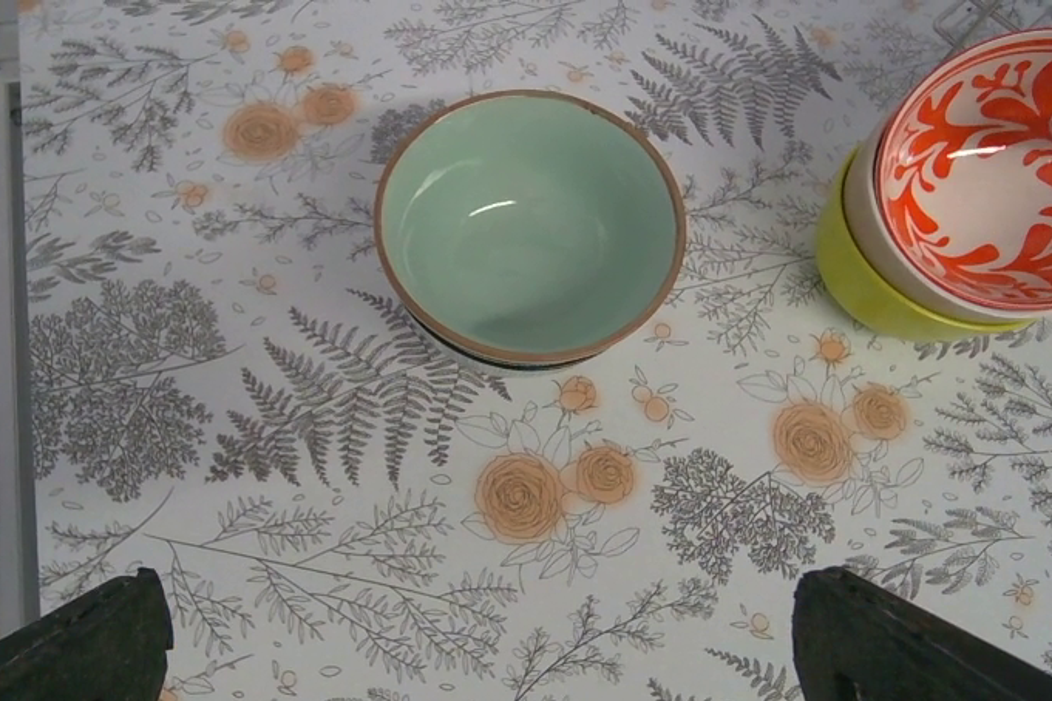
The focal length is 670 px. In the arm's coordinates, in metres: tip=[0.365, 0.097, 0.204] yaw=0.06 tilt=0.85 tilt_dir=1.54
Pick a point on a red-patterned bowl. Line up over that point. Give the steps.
Red-patterned bowl: pixel (995, 199)
Going straight down, the gripper lands at: (434, 641)
Offset right in the picture ~ 0.264 m
Offset up in the picture ~ 0.193 m
Picture right, in the arm's axes = (cos(yaw), sin(yaw)) = (cos(0.06), sin(0.06)) = (0.998, 0.060)
Picture up, in the arm's axes = (-sin(yaw), cos(yaw)) = (-0.060, 0.998)
Move = offset right * picture right + offset up * picture up = 0.264 * (0.998, 0.060) + 0.193 * (-0.060, 0.998) = (0.252, 0.208) m
Target = tip + move = (0.365, 0.097) + (0.252, 0.208) = (0.617, 0.305) m
Distance to move = sqrt(0.252**2 + 0.208**2) = 0.327 m
Lined up before moving (within 0.02 m)? 0.327 >= 0.02, so no
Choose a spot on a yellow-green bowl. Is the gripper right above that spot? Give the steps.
Yellow-green bowl: pixel (896, 317)
Going straight down, the gripper lands at: (434, 641)
Offset right in the picture ~ 0.214 m
Offset up in the picture ~ 0.137 m
Picture right, in the arm's axes = (cos(yaw), sin(yaw)) = (cos(0.06), sin(0.06)) = (0.998, 0.060)
Picture up, in the arm's axes = (-sin(yaw), cos(yaw)) = (-0.060, 0.998)
Move = offset right * picture right + offset up * picture up = 0.214 * (0.998, 0.060) + 0.137 * (-0.060, 0.998) = (0.205, 0.150) m
Target = tip + move = (0.365, 0.097) + (0.205, 0.150) = (0.570, 0.247) m
Distance to move = sqrt(0.205**2 + 0.150**2) = 0.254 m
Lined up (within 0.02 m)? 0.254 >= 0.02, so no
